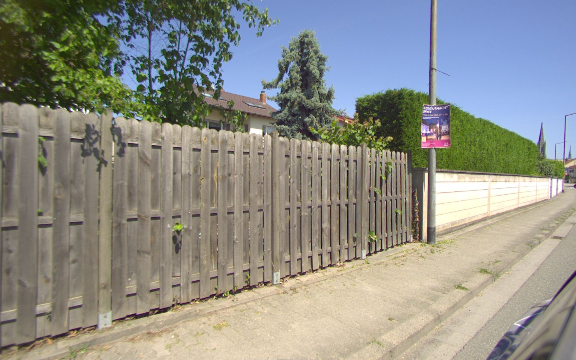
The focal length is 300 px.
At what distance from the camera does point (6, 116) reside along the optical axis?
224 centimetres

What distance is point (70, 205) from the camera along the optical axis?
8.21 ft

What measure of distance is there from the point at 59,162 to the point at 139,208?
728mm

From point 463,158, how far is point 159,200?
34.7 ft

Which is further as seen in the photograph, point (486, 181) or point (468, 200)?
point (486, 181)

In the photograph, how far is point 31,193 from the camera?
234cm

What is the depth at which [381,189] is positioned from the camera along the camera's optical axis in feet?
18.1

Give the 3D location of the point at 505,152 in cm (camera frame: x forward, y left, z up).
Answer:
(1400, -1040, 111)

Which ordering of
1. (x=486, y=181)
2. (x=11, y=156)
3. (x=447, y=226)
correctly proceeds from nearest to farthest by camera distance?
(x=11, y=156)
(x=447, y=226)
(x=486, y=181)

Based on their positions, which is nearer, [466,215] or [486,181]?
[466,215]

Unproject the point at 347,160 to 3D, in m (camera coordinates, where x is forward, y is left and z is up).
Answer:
(4.83, -1.02, 0.26)

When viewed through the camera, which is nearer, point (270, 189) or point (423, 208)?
point (270, 189)

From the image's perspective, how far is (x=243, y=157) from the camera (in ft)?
11.7

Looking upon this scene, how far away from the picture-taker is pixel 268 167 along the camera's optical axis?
3.79 metres

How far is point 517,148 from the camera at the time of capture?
15.7m

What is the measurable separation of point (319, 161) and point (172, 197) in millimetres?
2190

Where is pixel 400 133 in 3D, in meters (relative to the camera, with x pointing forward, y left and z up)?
(7.92, -3.08, 1.09)

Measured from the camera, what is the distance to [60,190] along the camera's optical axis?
2.45m

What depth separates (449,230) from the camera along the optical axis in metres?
7.44

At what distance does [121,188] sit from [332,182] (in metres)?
2.91

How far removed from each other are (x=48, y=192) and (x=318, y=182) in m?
3.11

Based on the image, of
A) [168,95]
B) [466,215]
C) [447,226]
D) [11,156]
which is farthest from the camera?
[466,215]

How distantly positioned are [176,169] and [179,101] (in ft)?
3.70
